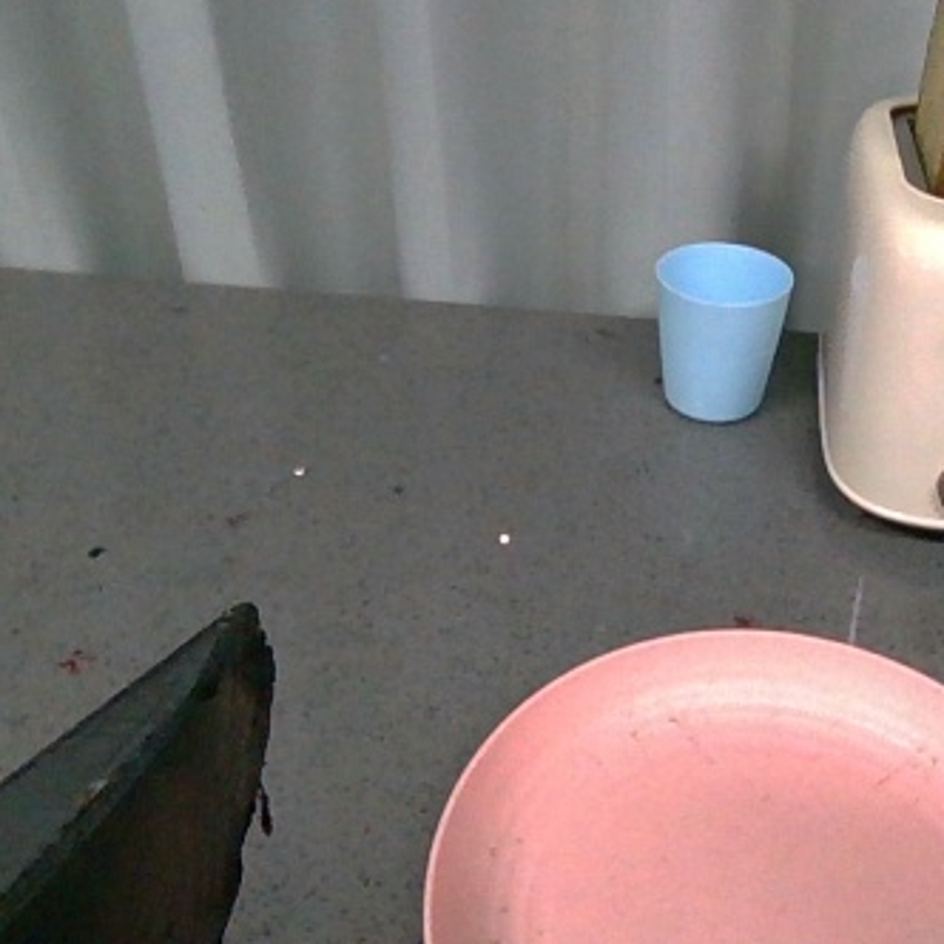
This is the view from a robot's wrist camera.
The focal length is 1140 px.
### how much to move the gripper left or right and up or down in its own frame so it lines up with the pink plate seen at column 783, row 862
4.6 centimetres to the right, 28.0 centimetres down.

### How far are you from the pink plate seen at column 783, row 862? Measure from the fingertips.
34.6 centimetres.

